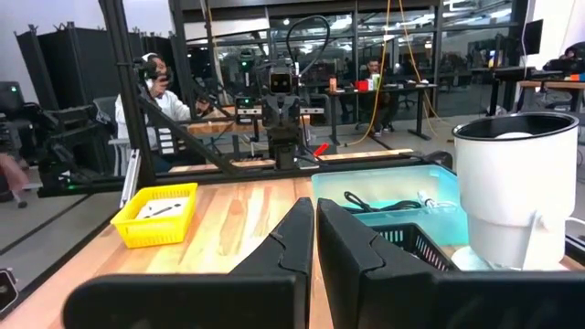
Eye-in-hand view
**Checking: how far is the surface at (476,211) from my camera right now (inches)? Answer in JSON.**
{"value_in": 12.8}

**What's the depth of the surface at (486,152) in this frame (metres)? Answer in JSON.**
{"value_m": 0.292}

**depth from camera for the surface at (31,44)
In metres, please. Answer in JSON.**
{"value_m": 3.341}

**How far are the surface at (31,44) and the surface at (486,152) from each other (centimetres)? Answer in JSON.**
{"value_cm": 456.5}

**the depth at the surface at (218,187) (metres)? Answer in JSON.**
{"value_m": 0.738}

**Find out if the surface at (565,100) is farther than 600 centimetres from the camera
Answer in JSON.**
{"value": false}

